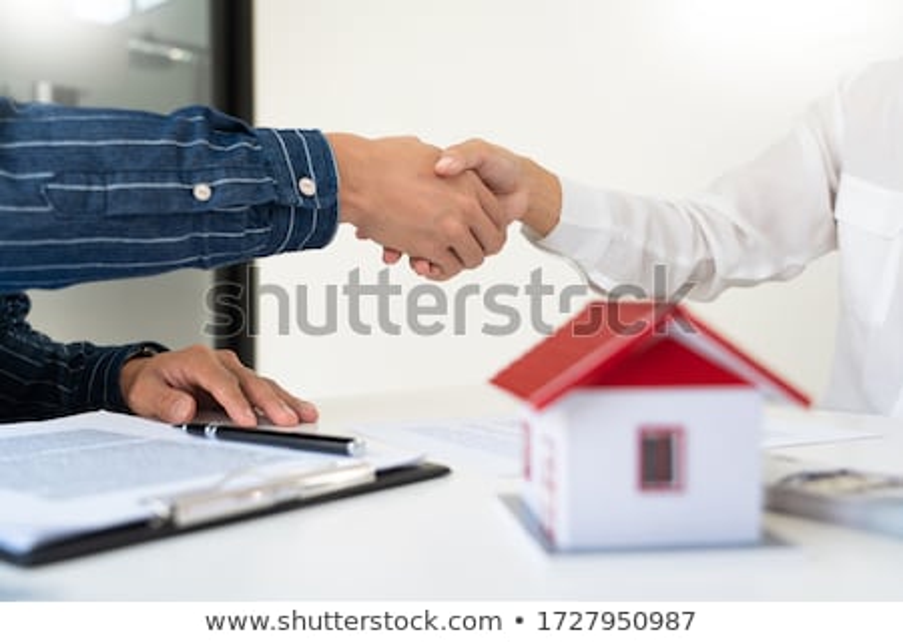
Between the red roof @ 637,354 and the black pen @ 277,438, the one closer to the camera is the red roof.
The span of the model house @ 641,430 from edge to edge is 115 mm.
